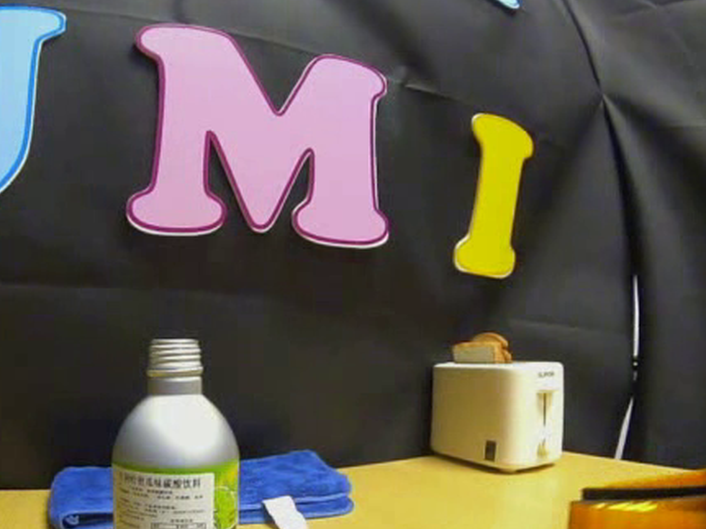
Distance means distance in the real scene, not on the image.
Judging from the image, how far is pixel <261, 159> from pixel <357, 493>? Reply in plain English.
It comes to 19.5 inches.

Using depth, how far is the green label located at <176, 516> from pixel <87, 64>? Reply in plain English.
23.7 inches

Depth reading at pixel <87, 64>? Reply in plain English.
Estimated at 21.9 inches.

I wonder if pixel <63, 388> is further away from the camera than the green label located at <176, 516>. True or false?
True

Depth reading at pixel <261, 159>? Reply in plain English.
26.3 inches, roughly.

Estimate the distance from the camera to pixel <94, 295>. Reply in plain English.
21.4 inches, roughly.

